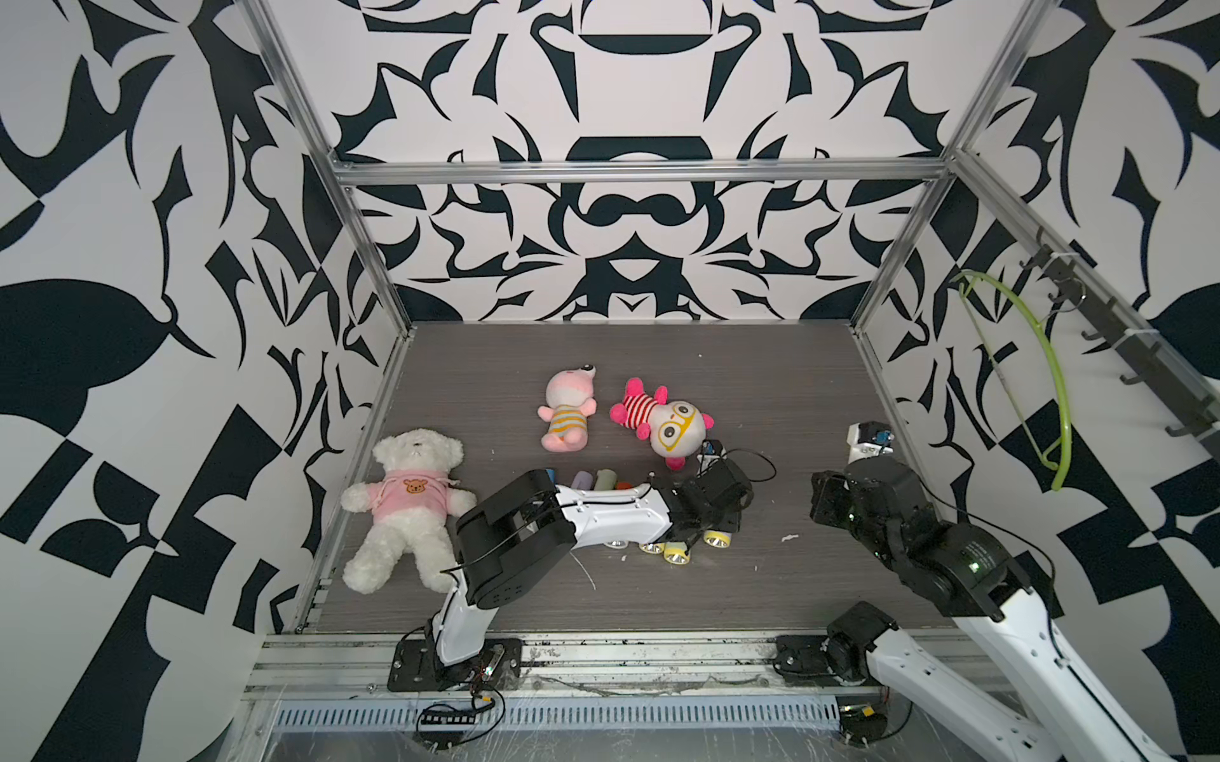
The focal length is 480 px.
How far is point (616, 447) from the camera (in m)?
0.992
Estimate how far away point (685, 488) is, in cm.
69.8
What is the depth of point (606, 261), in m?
1.133
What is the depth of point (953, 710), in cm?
54.8
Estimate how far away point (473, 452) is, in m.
0.991
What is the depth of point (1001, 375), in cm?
80.4
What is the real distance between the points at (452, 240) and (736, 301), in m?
0.697
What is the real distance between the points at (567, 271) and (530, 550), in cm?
79.7
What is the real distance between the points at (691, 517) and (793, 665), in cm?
33.3
